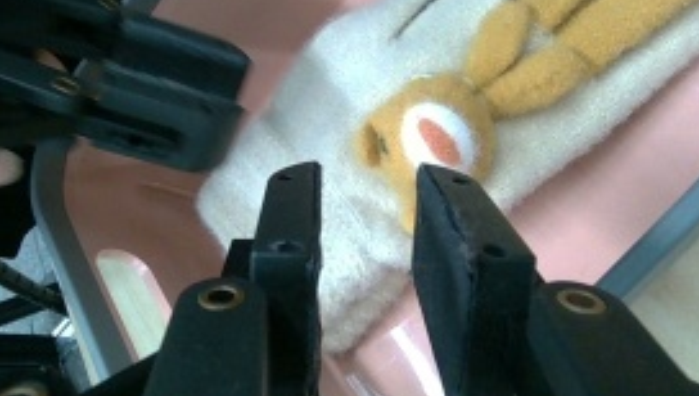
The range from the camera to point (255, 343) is 2.4 in.
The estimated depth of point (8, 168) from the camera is 5.5 in.
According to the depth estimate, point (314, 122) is 7.9 in from the camera.
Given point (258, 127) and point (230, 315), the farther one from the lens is point (258, 127).
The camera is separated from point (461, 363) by 3.2 in.
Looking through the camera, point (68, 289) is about 7.4 in away.
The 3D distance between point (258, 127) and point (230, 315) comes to 6.1 in.
